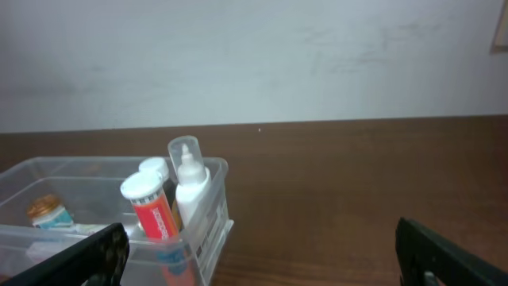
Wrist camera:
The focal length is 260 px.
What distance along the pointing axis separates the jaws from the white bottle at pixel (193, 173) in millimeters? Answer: 155 mm.
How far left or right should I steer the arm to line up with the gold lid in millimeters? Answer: Left by 295 mm.
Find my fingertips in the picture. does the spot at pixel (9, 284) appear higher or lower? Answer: Lower.
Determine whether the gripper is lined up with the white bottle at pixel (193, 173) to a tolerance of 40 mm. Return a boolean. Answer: False
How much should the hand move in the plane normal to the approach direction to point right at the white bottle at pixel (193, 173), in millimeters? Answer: Left by 61 mm / down by 68 mm.
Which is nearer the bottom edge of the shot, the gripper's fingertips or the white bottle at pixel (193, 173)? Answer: The gripper's fingertips.
